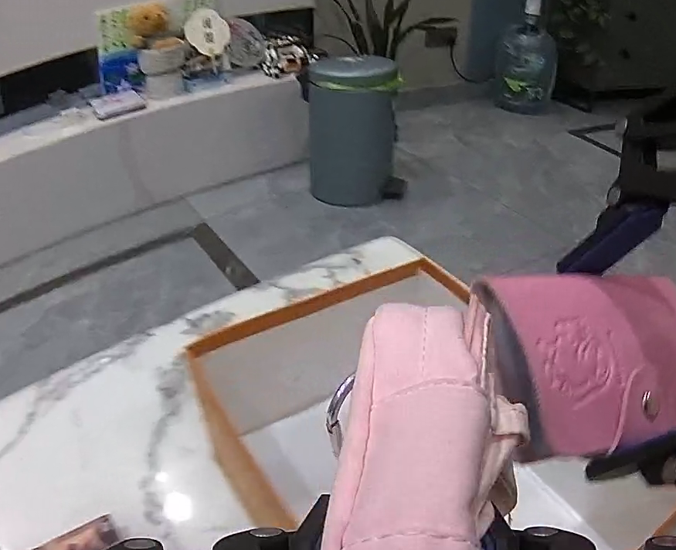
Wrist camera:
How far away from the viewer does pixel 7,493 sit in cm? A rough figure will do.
37 centimetres
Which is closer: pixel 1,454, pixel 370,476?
Pixel 370,476
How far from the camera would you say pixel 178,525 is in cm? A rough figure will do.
35 centimetres
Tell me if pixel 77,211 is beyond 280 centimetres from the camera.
Nope
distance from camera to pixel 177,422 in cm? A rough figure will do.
43 centimetres
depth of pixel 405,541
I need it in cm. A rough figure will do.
9 centimetres
